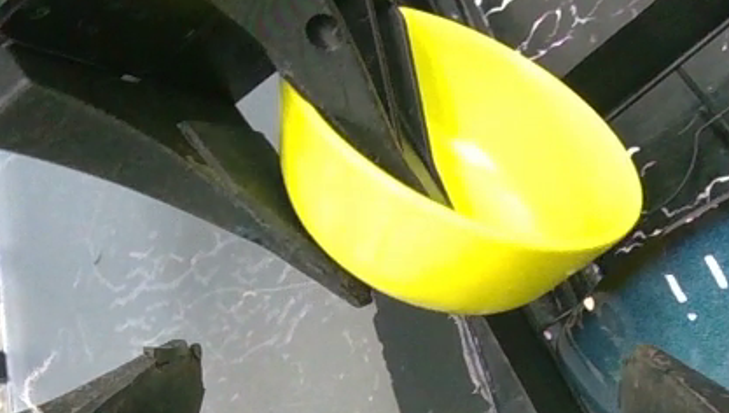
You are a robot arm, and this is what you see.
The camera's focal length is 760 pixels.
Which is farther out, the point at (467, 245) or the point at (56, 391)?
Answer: The point at (56, 391).
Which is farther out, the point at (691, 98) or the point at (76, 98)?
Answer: The point at (691, 98).
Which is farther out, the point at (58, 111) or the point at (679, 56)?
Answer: The point at (679, 56).
